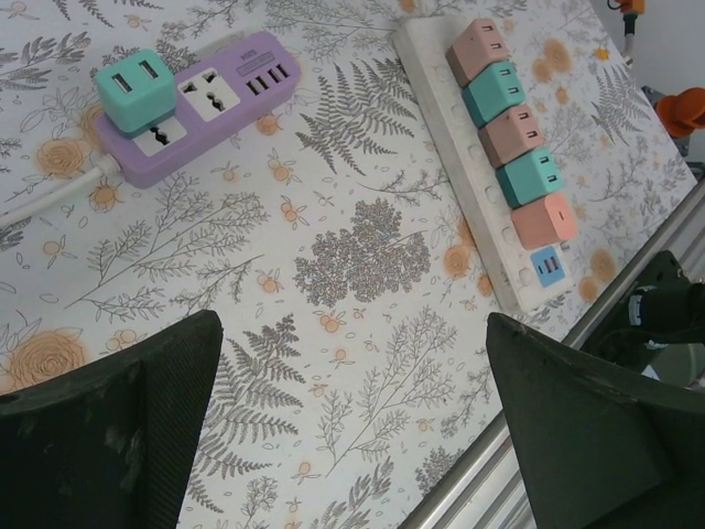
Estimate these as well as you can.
Suppose wrapping paper unrolled sideways across the frame reached the teal plug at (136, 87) first and the purple power strip second. Which edge, right or left, did it start at? Return JSON.
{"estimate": "left"}

After turning the image a quarter turn counterclockwise, would the teal plug sit above or below the purple power strip? Return JSON.
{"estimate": "below"}

